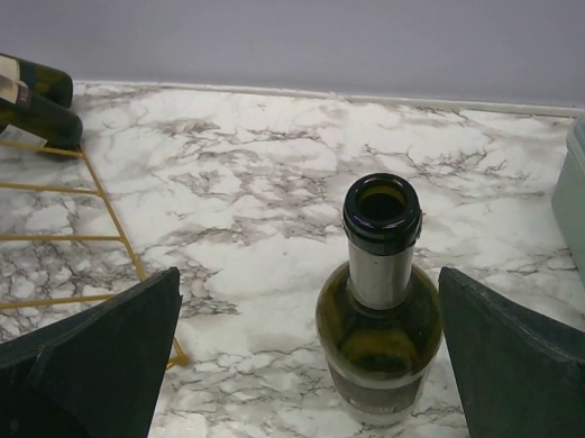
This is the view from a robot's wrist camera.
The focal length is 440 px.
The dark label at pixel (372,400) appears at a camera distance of 275 mm.
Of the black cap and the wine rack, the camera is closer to the black cap.
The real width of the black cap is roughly 28 mm.
